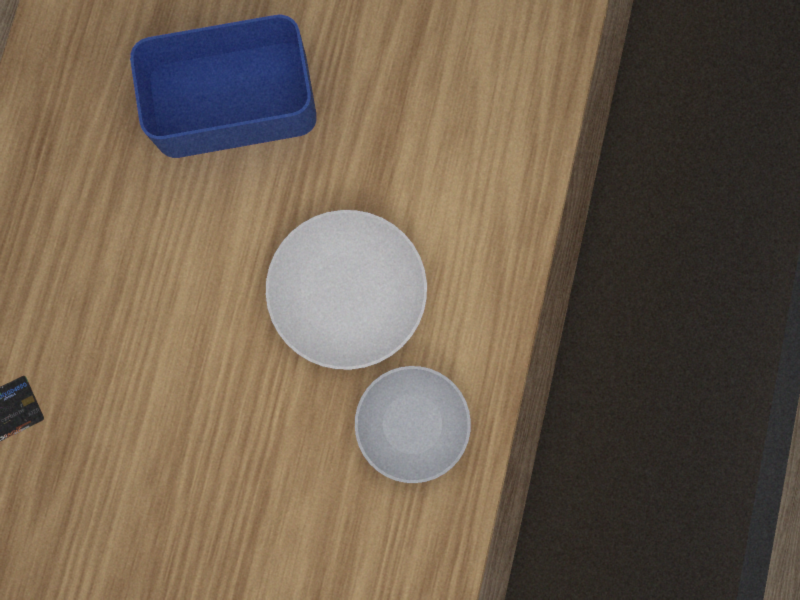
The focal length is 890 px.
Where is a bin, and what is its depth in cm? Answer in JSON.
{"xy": [223, 86], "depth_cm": 100.6}
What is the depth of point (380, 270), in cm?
97.5
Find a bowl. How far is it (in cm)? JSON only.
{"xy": [346, 289], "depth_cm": 97.3}
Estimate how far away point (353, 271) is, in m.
0.975
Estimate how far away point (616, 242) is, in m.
1.503
